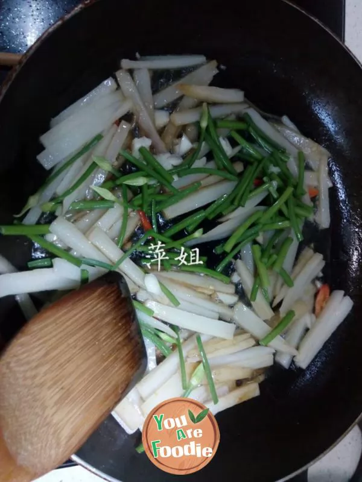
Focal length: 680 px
the white vegetable strip at <192, 321> width, estimated (inches): 0.4
est. length of the white vegetable strip at <192, 321> (inches): 2.4
length of the green onion piece at <207, 369> (inches): 1.9
